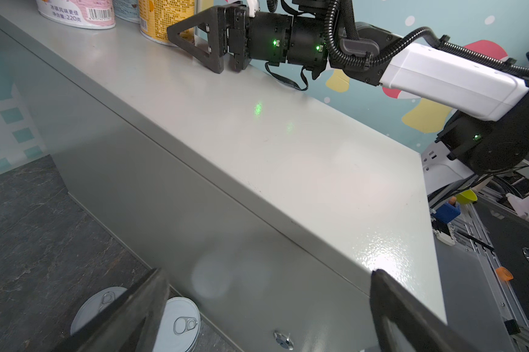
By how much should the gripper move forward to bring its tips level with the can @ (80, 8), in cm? Approximately 22.9 centimeters.
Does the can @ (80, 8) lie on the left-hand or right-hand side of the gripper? Left.
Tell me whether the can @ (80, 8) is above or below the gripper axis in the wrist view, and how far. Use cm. 13.3 centimeters up.
